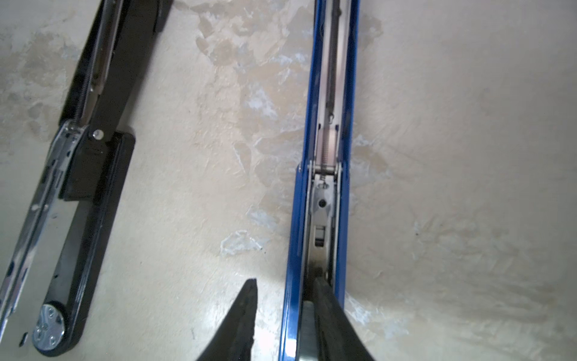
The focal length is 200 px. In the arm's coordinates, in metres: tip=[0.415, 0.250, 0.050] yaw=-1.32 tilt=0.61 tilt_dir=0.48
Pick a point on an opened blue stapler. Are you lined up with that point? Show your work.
Opened blue stapler: pixel (326, 149)
Where the gripper would land if it went straight down: (289, 277)
Error right in the picture: about 0.023 m
Error up in the picture: about 0.069 m
Picture right, in the arm's axes = (cos(yaw), sin(yaw)) = (cos(-1.32), sin(-1.32)) = (0.248, -0.969)
Picture up, in the arm's axes = (-sin(yaw), cos(yaw)) = (0.969, 0.248)
Move = error right * picture right + error up * picture up = 0.023 * (0.248, -0.969) + 0.069 * (0.969, 0.248) = (0.073, -0.005) m
Target = tip + move = (0.415, 0.250) + (0.073, -0.005) = (0.488, 0.245) m
Distance to move = sqrt(0.073^2 + (-0.005)^2) = 0.073 m
Lined up (within 0.02 m)? 0.073 >= 0.02, so no
